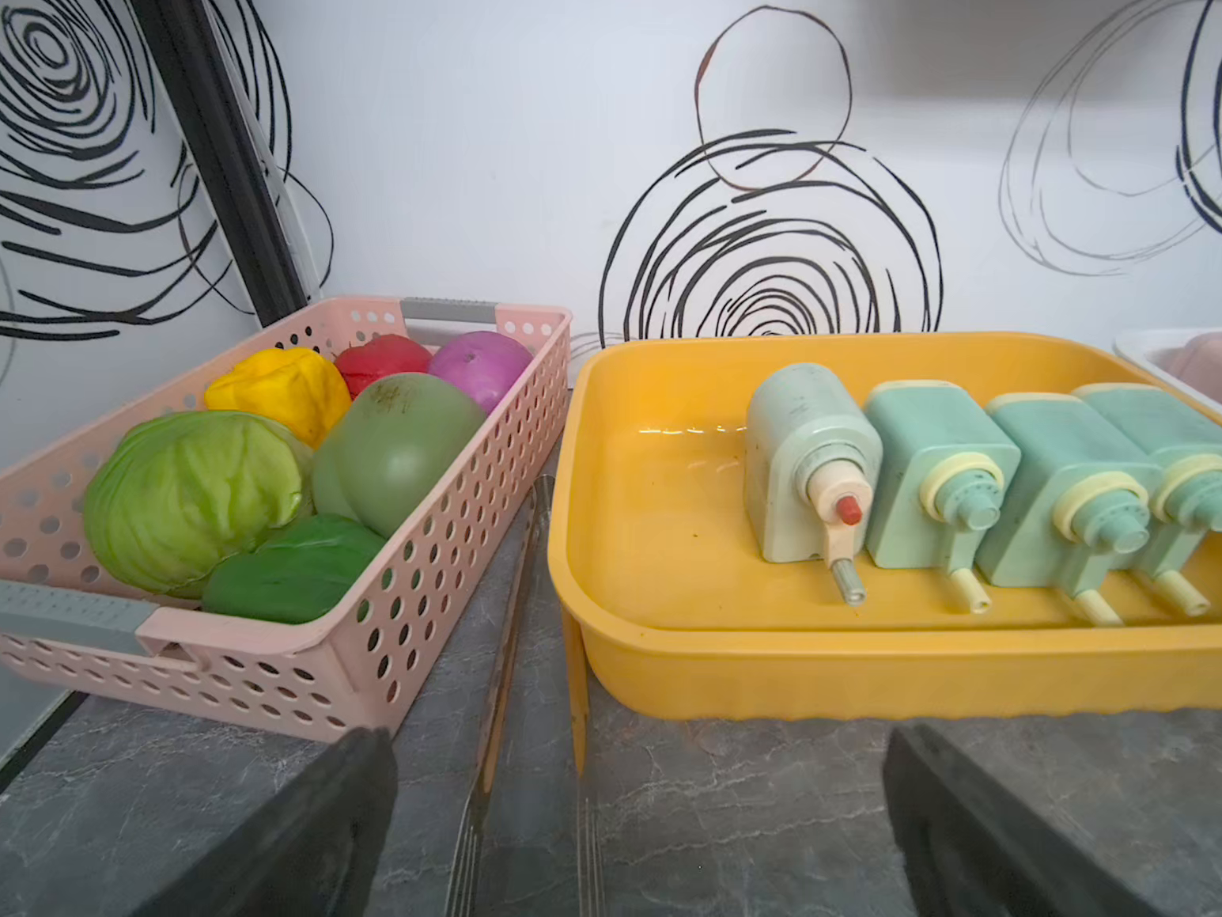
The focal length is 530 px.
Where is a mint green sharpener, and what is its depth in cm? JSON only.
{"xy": [949, 456], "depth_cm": 25.0}
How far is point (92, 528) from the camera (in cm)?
24.3
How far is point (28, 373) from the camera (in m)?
0.289
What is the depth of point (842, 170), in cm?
43.8
